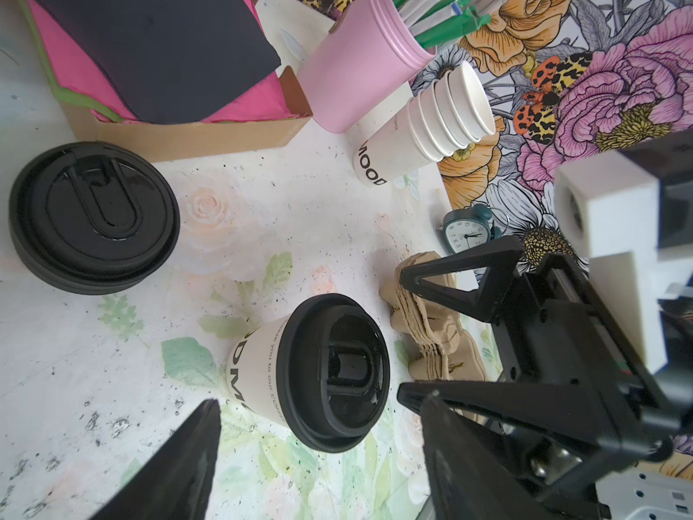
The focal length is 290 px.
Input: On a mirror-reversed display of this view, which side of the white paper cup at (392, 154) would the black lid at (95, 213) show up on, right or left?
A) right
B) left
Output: A
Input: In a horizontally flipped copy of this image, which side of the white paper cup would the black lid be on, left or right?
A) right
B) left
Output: A
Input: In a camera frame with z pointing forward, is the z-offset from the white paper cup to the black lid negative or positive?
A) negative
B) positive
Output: A
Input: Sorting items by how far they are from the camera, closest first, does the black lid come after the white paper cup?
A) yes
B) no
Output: B
